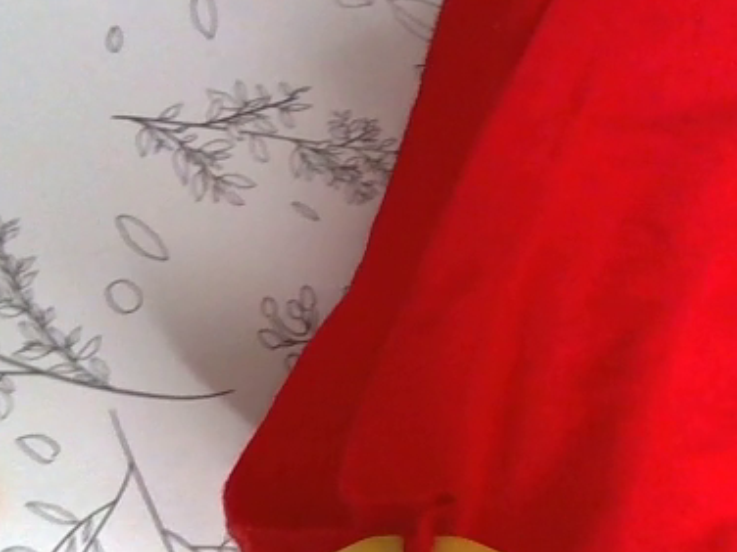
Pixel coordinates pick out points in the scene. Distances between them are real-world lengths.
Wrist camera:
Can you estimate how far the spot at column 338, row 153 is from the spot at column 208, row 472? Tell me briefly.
roughly 2.7 in

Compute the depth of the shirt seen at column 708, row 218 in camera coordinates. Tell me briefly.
It's 7.0 in away.

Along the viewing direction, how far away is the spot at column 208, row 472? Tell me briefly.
About 5.7 in from the camera.

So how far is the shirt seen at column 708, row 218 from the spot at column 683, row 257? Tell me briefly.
Looks like 0.5 in.

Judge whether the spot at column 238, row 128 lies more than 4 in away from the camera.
yes

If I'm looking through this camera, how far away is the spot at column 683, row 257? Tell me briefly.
6.9 in or so.

